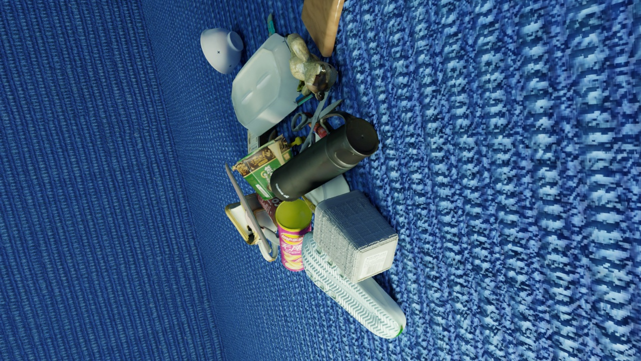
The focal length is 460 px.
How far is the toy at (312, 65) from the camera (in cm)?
77.0
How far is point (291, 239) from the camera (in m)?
0.931
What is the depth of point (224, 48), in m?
1.099
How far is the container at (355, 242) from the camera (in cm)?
72.7
